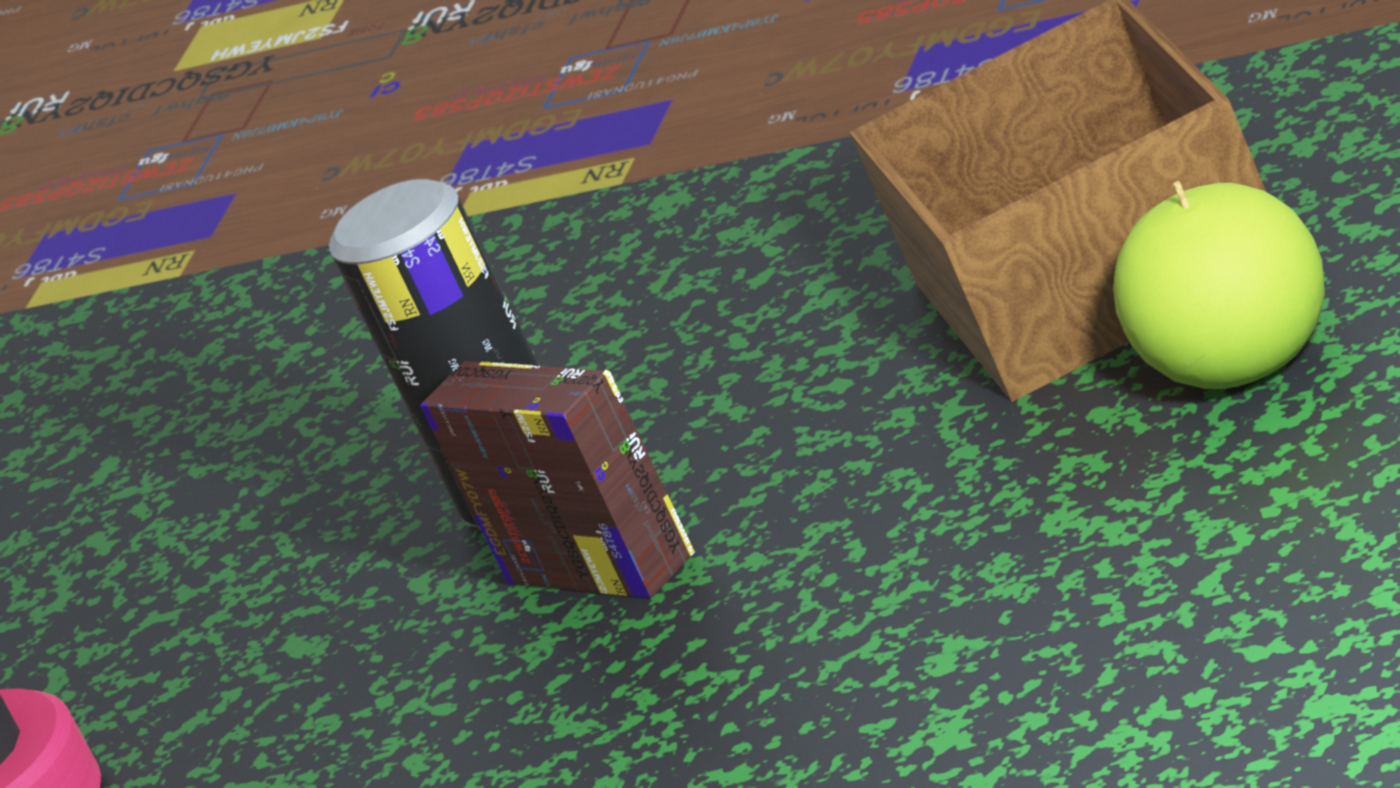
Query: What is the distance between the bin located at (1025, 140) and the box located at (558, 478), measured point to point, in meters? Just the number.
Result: 0.25
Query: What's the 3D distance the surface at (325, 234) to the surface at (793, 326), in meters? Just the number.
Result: 2.03
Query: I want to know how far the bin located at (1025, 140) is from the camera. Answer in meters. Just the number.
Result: 2.45
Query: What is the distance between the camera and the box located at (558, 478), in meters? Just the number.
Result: 2.33
